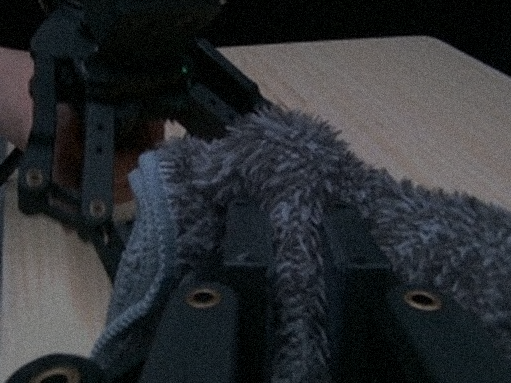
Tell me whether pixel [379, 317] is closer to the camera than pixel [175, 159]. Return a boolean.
True
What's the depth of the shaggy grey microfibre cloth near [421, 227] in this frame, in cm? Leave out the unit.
9.5
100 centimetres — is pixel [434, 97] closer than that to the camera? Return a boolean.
True
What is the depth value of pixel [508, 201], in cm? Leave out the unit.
36.2
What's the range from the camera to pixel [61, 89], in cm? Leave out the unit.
17.0
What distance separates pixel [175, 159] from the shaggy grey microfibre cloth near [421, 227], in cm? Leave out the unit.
5.5
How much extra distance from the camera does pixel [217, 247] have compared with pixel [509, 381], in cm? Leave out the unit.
3.8
